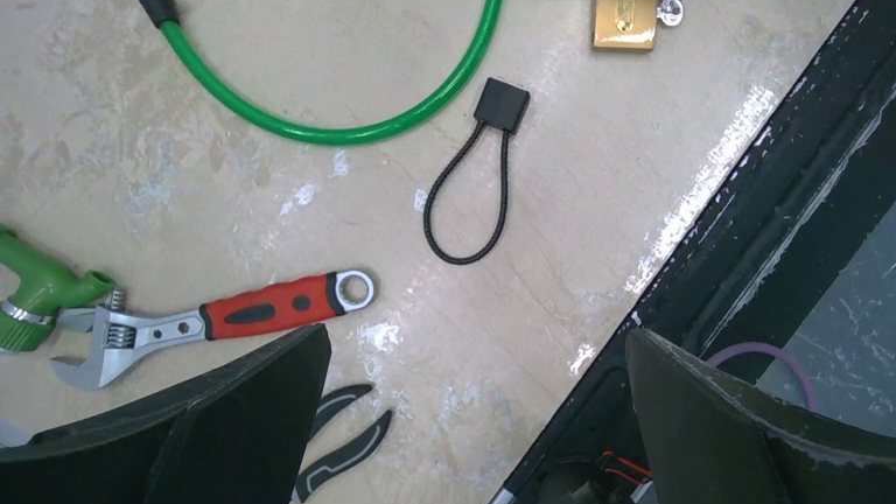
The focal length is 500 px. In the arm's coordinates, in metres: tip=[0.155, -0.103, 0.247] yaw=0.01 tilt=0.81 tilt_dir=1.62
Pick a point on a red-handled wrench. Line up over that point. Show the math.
Red-handled wrench: at (293, 303)
Where the gripper would land: (498, 277)
Gap right in the picture ~ -0.153 m
Gap up in the picture ~ -0.020 m
Picture right, in the arm's axes = (cos(yaw), sin(yaw)) = (cos(0.01), sin(0.01)) = (1.000, 0.010)
Picture up, in the arm's axes = (-sin(yaw), cos(yaw)) = (-0.010, 1.000)
Move = gap right * picture right + gap up * picture up = -0.153 * (1.000, 0.010) + (-0.020) * (-0.010, 1.000) = (-0.153, -0.022) m
Goal = tip + move = (0.155, -0.103) + (-0.153, -0.022) = (0.002, -0.125) m
Distance to move = sqrt((-0.153)**2 + (-0.022)**2) = 0.155 m
Lined up before moving (within 0.02 m)? 0.155 >= 0.02, so no
